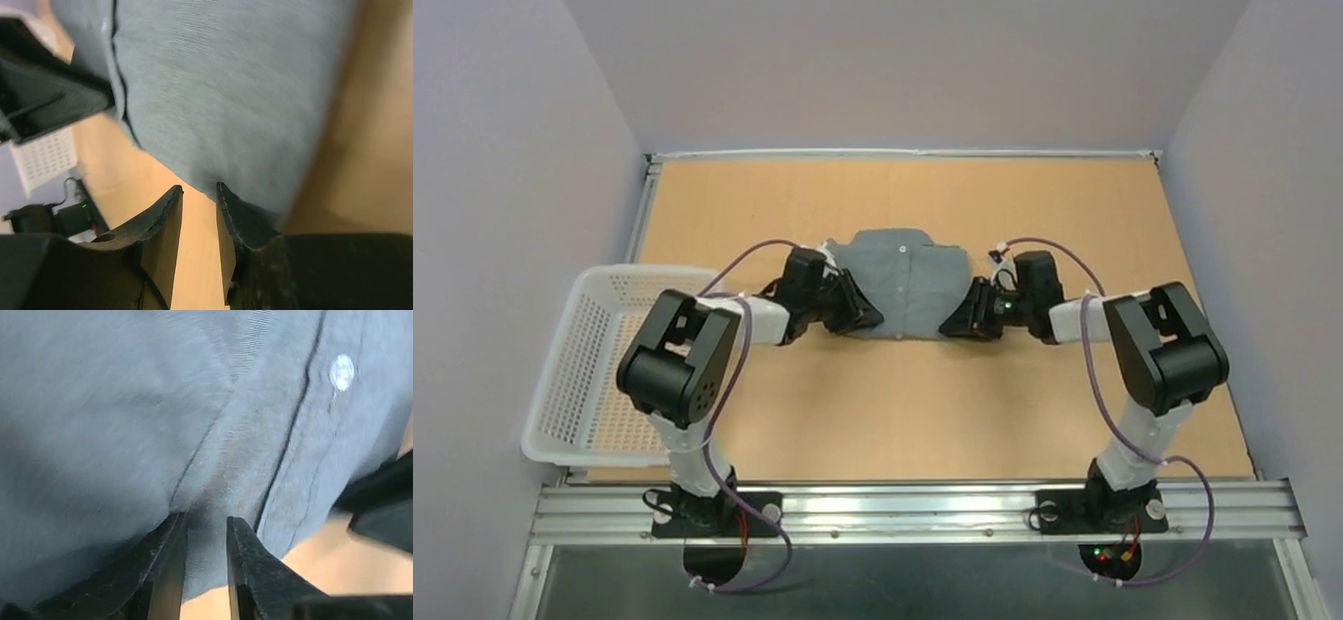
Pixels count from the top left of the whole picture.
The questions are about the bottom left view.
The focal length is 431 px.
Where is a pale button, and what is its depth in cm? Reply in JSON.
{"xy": [341, 373], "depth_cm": 20.7}
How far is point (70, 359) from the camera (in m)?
0.115
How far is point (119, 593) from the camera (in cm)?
8.1
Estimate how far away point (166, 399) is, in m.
0.139
